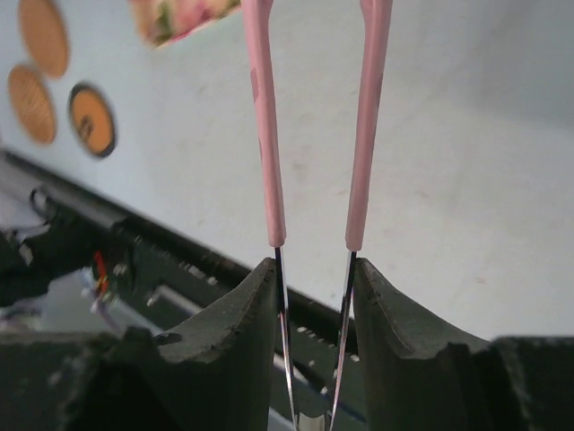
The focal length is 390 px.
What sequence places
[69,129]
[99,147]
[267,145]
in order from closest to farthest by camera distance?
1. [267,145]
2. [99,147]
3. [69,129]

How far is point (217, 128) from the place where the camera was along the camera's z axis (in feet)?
1.072

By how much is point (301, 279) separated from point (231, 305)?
230mm

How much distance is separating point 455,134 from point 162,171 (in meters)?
0.283

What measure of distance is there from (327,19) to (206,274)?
0.872 feet

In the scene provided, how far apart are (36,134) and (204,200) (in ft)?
1.026

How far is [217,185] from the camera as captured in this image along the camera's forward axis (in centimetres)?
34.8

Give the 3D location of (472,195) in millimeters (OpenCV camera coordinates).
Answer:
(107, -12, 215)

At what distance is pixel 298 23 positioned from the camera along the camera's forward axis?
0.820 feet

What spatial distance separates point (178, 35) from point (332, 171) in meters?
0.168

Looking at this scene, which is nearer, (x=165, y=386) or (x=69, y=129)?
(x=165, y=386)

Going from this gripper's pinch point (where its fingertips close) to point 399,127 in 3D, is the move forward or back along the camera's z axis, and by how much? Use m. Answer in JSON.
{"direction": "forward", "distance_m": 0.080}

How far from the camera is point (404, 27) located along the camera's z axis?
21.0cm

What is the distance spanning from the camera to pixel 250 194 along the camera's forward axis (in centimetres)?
32.6

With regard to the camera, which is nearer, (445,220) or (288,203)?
(445,220)

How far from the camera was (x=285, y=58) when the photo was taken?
26.4 cm

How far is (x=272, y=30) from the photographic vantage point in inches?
10.39

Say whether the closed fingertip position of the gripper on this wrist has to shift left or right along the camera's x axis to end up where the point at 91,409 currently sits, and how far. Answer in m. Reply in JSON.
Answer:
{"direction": "left", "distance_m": 0.028}

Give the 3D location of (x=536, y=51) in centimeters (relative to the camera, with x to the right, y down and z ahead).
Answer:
(12.0, -7.9, 17.5)

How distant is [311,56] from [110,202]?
337 mm

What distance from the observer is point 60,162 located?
52.5 centimetres

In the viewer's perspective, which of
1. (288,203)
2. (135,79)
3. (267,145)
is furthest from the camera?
(135,79)

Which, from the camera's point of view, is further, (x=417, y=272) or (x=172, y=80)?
(x=172, y=80)

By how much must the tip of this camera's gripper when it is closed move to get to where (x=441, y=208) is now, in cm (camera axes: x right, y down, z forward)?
(8.3, -2.2, 7.9)

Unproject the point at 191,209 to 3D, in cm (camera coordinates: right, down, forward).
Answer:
(-9.2, -0.6, 38.3)

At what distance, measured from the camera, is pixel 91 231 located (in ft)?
1.668

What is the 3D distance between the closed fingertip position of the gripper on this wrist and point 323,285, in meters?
0.165
